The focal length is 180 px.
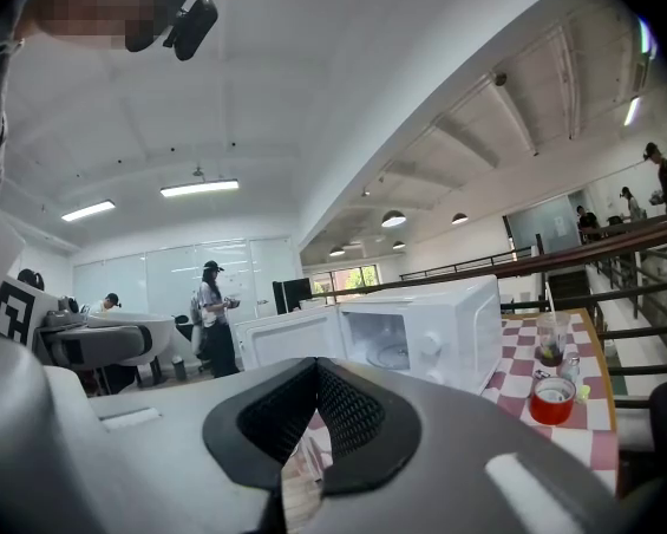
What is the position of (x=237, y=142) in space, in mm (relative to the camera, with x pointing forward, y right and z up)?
(2432, -1595, 2149)

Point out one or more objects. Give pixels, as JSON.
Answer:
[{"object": "microwave", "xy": [412, 332]}]

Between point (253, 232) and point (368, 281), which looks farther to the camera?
point (368, 281)

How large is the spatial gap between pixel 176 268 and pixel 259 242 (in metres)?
1.800

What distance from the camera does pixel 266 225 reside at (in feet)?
11.985

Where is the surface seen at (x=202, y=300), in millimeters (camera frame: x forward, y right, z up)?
(1883, -1633, -427)

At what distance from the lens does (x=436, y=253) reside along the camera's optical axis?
18.239ft

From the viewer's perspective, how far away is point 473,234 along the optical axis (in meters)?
4.576

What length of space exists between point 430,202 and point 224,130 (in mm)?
6227

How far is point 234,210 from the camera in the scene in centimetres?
339.5

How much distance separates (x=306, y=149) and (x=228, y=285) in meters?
2.968

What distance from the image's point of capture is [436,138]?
10.191ft

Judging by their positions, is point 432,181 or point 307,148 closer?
point 307,148

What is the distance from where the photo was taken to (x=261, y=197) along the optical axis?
364.3cm

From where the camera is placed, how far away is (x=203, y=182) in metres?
2.078

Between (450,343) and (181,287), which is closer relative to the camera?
(450,343)

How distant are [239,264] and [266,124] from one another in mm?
2633

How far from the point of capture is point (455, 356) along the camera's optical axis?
0.817 ft
